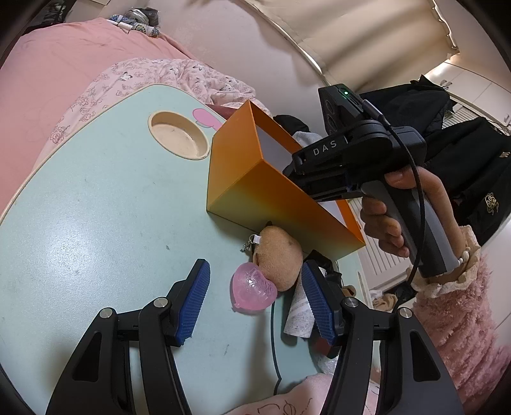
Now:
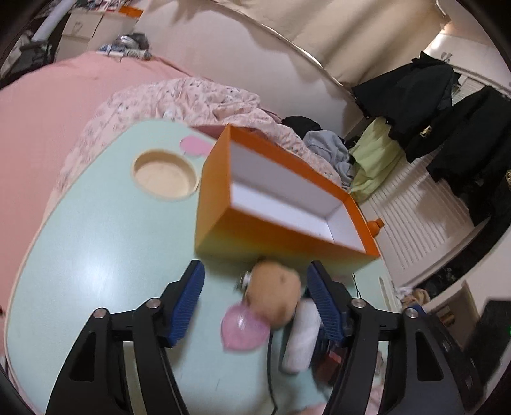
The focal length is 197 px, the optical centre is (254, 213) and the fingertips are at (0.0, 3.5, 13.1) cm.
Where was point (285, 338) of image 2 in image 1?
[287, 304]
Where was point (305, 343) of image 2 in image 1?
[306, 312]
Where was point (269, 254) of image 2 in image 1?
[277, 221]
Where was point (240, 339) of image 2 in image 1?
[248, 299]
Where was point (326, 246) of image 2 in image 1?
[330, 222]
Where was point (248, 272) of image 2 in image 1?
[257, 236]
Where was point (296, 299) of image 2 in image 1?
[298, 267]
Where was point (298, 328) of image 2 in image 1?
[300, 296]
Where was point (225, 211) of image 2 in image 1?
[256, 164]
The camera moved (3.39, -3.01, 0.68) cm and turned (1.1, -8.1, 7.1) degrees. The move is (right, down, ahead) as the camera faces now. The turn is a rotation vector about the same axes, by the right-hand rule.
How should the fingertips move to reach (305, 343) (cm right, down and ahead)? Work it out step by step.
Same point in image 1: (306, 312)
Lens distortion: large, but it mostly cancels out here
With the camera's turn undone = (306, 312) rotated by (-1.1, 8.1, -7.1) degrees = (351, 313)
Disparity in x = 351 - 305 = 46 px
Pixels from centre = 351 - 254 = 97 px
Depth = (focal length · move right - pixels from centre · move ahead) / disparity = (197 · 3.39 - 97 · 0.68) / 46 = (667.83 - 65.96) / 46 = 601.87 / 46 = 13.1 cm
Right of the camera ≈ 4.2 cm
Down from the camera ≈ 10.6 cm
From the fingertips = (right, down, depth) - fingertips = (4.2, 10.6, 13.1) - (0.0, 3.5, 13.1) = (4.2, 7.1, 0.0) cm
If I closed now, would that point be between the fingertips? no
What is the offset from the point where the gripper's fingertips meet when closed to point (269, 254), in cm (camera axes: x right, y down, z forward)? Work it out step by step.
Same point in image 1: (277, 221)
Lens distortion: small
With the camera's turn undone = (277, 221) rotated by (-1.1, 8.1, -7.1) degrees = (307, 220)
Disparity in x = 307 - 269 = 38 px
Pixels from centre = 307 - 254 = 53 px
Depth = (focal length · move right - pixels from centre · move ahead) / disparity = (197 · 3.39 - 53 · 0.68) / 38 = (667.83 - 36.04) / 38 = 631.79 / 38 = 16.6 cm
Right of the camera = (x - centre x) · depth / focal length = (269 - 254) · 16.6 / 197 = 1.3 cm
Down from the camera = (y - centre y) · depth / focal length = (254 - 213) · 16.6 / 197 = 3.5 cm
From the fingertips = (right, down, depth) - fingertips = (1.3, 3.5, 16.6) - (0.0, 3.5, 13.1) = (1.3, 0.0, 3.5) cm
If I closed now, would that point be between the fingertips? no
